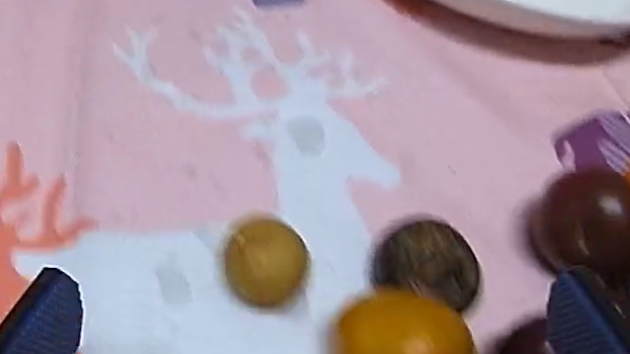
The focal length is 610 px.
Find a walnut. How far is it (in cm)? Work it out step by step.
Position in the image: (425, 262)
Opposite edges: (375, 244), (482, 276)
Span in the image = √((482 − 375)² + (276 − 244)²) = 112 px
Real span ≈ 3.6 cm
Distance = focal length × real span / span in the image = 610 × 3.6 / 112 = 19.6 cm
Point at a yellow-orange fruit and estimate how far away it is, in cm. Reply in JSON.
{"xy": [399, 349], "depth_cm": 14.5}
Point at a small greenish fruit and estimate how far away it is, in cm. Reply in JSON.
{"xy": [265, 258], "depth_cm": 16.9}
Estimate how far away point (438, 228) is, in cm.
18.9
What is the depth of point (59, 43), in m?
0.230
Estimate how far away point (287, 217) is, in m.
0.201
